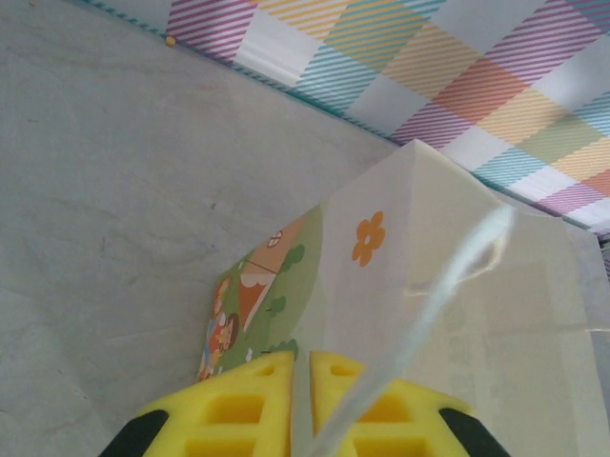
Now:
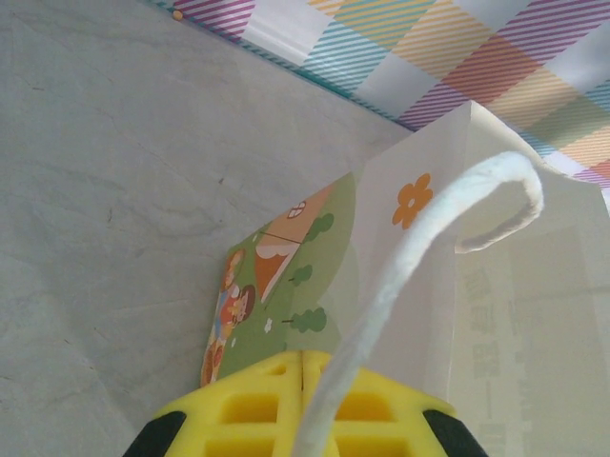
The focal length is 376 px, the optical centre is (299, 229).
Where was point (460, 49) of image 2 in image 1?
[449, 71]
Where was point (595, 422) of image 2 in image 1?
out of view
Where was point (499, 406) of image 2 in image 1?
hidden
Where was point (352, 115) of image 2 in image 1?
[343, 135]
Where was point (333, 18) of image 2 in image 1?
[322, 42]
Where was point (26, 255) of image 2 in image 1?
[20, 287]
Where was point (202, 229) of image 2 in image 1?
[194, 255]
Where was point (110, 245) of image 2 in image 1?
[103, 274]
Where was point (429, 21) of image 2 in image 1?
[417, 45]
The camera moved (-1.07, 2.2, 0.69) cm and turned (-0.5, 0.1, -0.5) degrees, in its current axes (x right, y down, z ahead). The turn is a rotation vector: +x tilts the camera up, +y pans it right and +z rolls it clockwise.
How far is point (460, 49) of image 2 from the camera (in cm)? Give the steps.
In image 1: (449, 71)
Lens distortion: small
With the camera's turn undone = (449, 71) rotated by (0.5, -0.1, 0.5) degrees = (450, 69)
Parallax in y = 69 − 49 = 20 px
Pixels from centre = 69 − 229 = -160 px
Depth = (focal length × move down − pixels from centre × move ahead) ÷ parallax = (376 × 2.2 − (-160) × 0.69) ÷ 20 = (827.2 − (-110.4)) ÷ 20 = 937.6 ÷ 20 = 46.9 cm
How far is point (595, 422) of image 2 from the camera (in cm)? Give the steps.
In image 1: out of view, so can't triangulate
Estimated depth ≈ 16.3 cm
